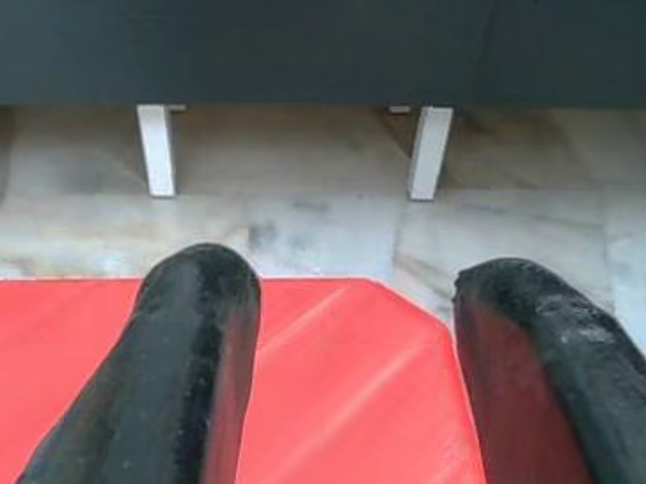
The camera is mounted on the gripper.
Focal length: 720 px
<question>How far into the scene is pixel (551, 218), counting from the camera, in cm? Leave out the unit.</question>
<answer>114.0</answer>
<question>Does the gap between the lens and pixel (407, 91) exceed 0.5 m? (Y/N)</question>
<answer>Y</answer>
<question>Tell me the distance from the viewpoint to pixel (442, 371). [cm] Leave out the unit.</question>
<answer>34.2</answer>
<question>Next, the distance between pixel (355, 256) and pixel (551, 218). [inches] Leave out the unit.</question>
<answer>13.1</answer>
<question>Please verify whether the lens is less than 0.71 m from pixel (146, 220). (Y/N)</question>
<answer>N</answer>
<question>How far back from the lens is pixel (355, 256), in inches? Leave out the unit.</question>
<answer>41.3</answer>
